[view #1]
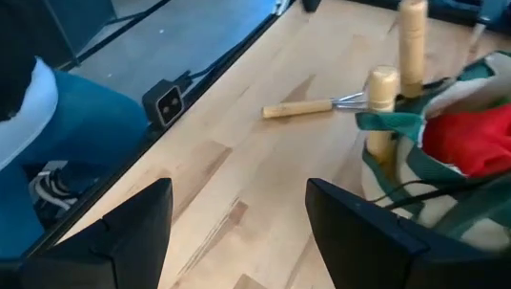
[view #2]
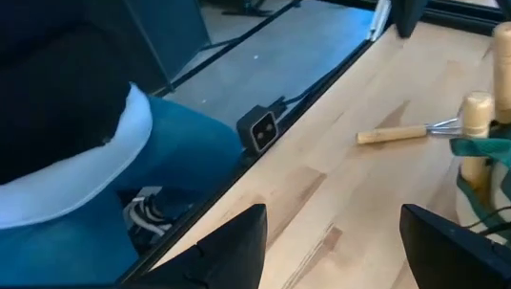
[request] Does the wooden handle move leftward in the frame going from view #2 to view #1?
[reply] yes
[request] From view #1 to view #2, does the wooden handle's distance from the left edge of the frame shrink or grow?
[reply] grow
